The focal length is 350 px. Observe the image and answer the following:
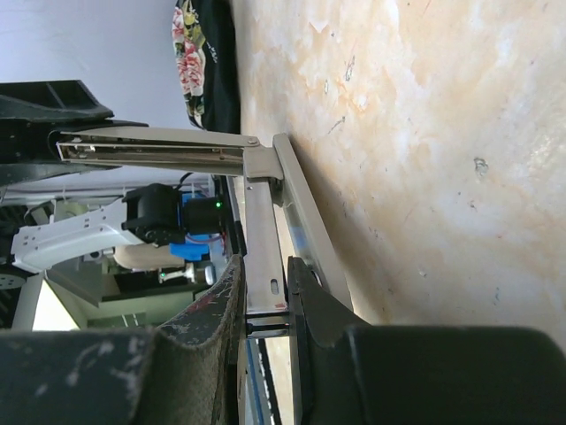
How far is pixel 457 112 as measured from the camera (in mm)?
89

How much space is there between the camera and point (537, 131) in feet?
0.227

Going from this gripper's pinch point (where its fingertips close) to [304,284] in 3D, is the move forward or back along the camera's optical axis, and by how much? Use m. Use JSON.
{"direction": "back", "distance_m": 0.042}

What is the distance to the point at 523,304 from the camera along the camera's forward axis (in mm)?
76

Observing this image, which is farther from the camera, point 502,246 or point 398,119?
point 398,119

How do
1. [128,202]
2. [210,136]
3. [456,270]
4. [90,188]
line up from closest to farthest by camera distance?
[456,270] < [210,136] < [128,202] < [90,188]

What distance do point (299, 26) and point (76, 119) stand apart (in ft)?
0.538

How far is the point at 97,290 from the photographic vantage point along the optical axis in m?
1.119

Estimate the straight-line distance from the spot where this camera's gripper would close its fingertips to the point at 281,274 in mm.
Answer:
10

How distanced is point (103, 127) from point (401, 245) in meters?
0.222

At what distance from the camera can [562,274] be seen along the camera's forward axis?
0.067 meters

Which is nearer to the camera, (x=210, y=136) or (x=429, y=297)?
(x=429, y=297)

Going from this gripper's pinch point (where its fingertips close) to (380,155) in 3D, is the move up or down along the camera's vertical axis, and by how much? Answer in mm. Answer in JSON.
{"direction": "up", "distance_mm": 42}

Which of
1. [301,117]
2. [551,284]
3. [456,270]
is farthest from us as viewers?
[301,117]

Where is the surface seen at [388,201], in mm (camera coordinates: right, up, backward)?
(38, 5, -124)

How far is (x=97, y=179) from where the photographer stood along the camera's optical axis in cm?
84.2

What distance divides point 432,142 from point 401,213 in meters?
0.027

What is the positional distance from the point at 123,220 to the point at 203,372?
518mm

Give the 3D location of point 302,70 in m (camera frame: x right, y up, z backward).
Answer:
(0.011, 0.083, -0.198)

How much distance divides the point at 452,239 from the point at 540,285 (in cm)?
2.6

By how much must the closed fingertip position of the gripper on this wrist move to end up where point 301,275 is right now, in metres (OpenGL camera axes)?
(0.010, 0.000, 0.033)

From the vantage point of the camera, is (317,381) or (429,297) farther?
(429,297)

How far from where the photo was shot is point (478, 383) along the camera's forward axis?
31 mm

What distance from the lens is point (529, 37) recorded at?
0.069 metres

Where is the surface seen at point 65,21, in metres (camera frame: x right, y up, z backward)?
(-0.368, 0.329, -0.581)

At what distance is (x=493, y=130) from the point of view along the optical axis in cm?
7.9

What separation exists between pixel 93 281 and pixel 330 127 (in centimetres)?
113.0
